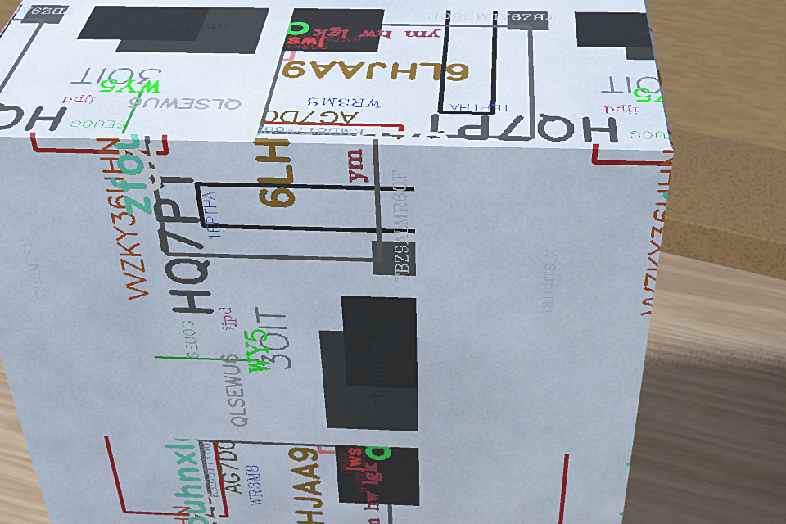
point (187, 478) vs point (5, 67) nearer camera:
point (5, 67)
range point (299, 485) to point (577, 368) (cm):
8
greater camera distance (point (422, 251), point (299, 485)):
point (299, 485)
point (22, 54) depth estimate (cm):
28
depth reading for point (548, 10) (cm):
30
